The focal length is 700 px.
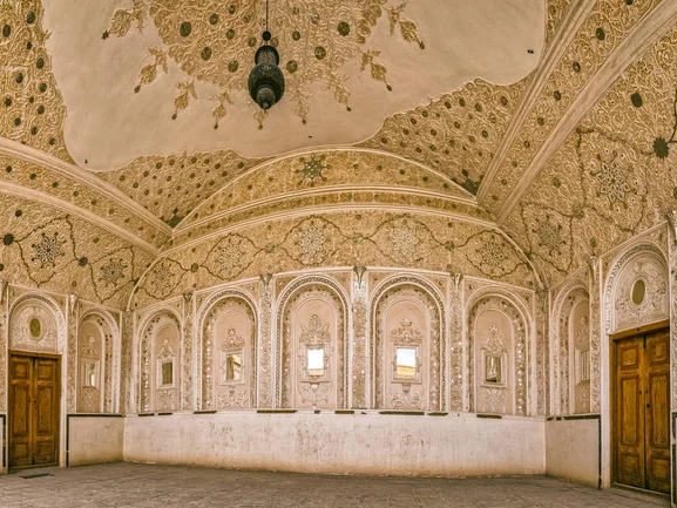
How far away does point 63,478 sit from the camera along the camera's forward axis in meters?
10.5

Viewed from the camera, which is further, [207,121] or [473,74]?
[207,121]

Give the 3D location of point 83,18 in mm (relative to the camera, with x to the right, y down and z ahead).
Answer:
(-2994, -2774, 8193)

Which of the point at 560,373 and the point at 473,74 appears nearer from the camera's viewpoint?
the point at 473,74

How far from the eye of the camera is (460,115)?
1023cm

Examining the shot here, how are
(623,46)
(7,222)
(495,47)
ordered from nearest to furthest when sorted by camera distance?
(623,46) → (495,47) → (7,222)

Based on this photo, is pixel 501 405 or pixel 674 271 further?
pixel 501 405

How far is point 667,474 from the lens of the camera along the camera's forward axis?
803 cm

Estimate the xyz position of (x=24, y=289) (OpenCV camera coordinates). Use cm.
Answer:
(-535, 60, 1187)

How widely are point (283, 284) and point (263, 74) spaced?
4.89m

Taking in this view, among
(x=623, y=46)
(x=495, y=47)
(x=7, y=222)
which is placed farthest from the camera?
(x=7, y=222)

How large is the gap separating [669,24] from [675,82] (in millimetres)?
676

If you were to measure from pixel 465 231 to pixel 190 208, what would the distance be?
531 centimetres

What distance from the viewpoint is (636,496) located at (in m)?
8.34

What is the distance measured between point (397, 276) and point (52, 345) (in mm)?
6268

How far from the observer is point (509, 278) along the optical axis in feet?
39.5

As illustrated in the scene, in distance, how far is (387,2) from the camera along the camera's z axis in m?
8.48

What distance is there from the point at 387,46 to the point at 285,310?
5151mm

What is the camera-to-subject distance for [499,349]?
1192cm

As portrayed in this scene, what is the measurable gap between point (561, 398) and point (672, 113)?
5.62m

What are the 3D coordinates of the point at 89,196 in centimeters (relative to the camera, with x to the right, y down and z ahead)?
(-418, -97, 1170)

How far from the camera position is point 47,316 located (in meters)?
12.5

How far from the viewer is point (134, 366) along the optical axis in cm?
1388
